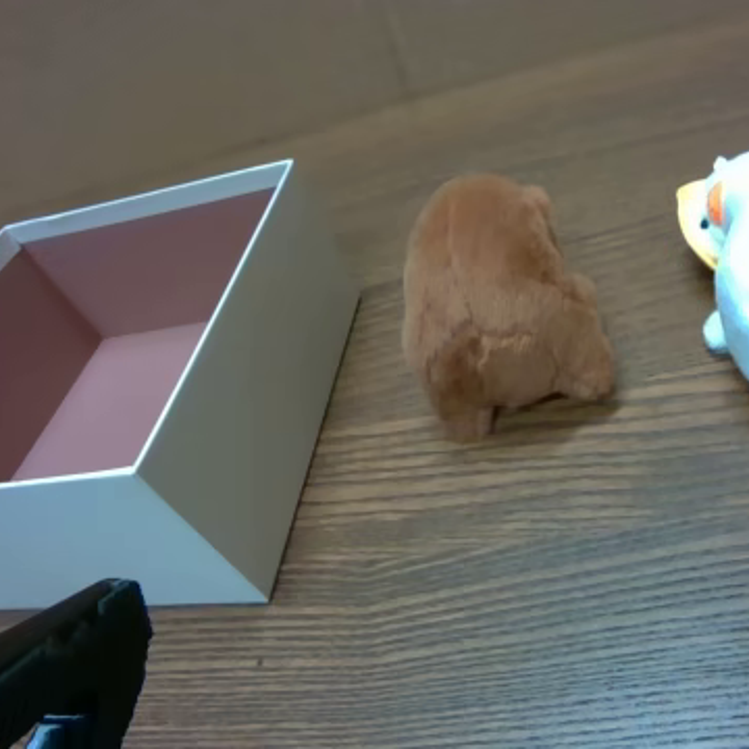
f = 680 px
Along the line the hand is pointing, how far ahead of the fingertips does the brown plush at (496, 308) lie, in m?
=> 0.172
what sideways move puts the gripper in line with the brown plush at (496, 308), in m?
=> right: 0.013
